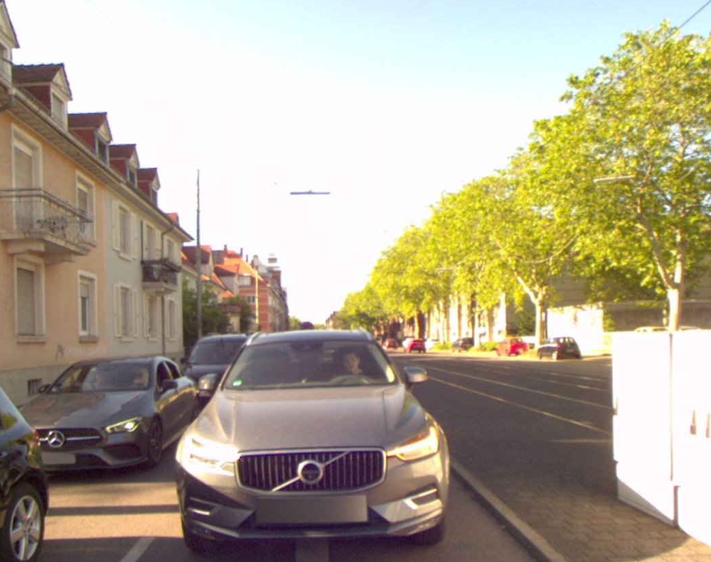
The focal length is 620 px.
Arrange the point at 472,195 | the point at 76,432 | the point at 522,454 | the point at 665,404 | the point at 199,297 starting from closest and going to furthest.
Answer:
the point at 665,404 < the point at 76,432 < the point at 522,454 < the point at 199,297 < the point at 472,195

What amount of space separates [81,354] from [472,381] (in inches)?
498

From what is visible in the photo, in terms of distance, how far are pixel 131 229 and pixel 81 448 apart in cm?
1945

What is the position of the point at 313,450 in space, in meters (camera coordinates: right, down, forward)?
(-0.28, 1.09, 3.87)

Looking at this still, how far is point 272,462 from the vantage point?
372cm

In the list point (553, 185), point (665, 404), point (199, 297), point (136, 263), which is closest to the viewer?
point (665, 404)

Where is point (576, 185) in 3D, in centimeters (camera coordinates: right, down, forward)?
(942, -399, 2831)

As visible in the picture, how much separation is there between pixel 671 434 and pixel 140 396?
6.66m

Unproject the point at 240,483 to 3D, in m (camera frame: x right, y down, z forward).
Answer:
(-0.70, 1.23, 3.61)

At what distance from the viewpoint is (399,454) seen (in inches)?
156

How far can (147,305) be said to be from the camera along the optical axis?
1043 inches

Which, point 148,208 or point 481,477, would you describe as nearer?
point 481,477

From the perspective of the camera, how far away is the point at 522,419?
11.4 m

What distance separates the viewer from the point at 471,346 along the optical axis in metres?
63.0

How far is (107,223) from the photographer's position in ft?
71.9

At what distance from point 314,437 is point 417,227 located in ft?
251

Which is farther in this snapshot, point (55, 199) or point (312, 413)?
point (55, 199)

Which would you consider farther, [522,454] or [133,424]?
[522,454]

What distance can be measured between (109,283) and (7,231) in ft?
24.3

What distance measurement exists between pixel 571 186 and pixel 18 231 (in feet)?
75.2

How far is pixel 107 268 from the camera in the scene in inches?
853

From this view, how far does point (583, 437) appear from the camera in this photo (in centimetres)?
924

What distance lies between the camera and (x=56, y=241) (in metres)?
14.9
